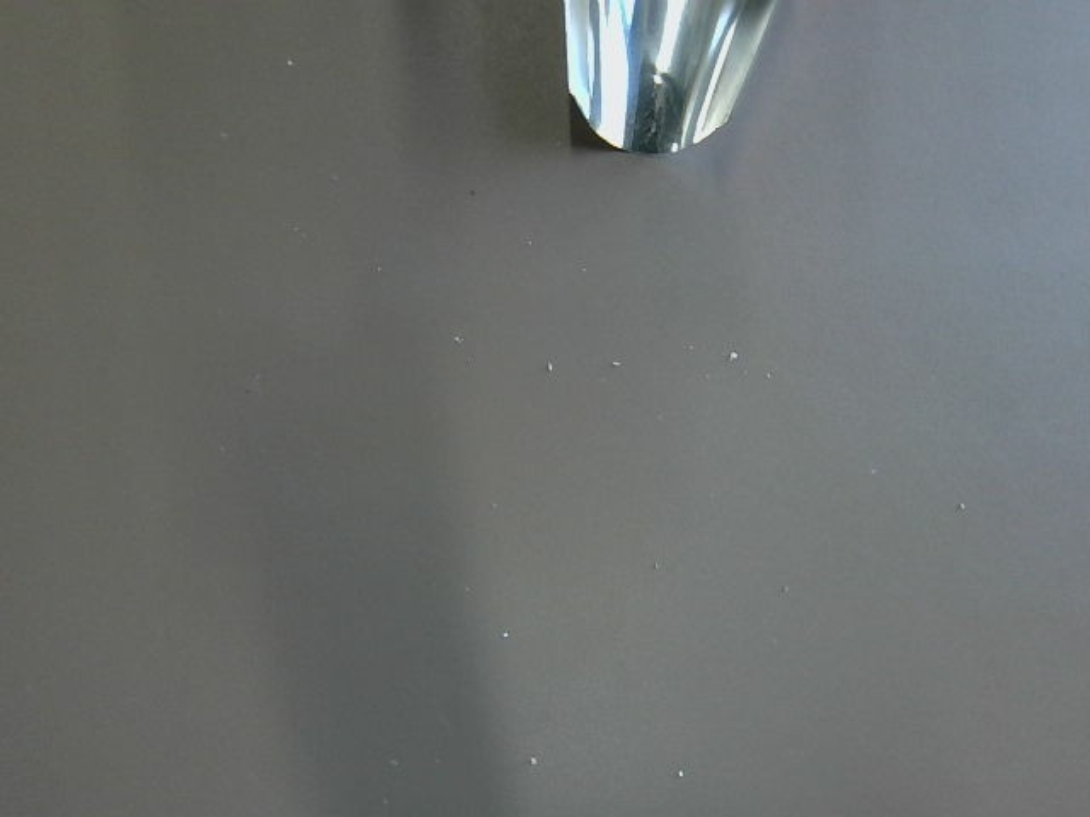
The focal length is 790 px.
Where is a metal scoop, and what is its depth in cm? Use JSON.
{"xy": [656, 67], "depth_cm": 32.1}
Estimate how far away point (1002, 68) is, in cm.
33.8
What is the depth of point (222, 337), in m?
0.345
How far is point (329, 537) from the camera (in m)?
0.348
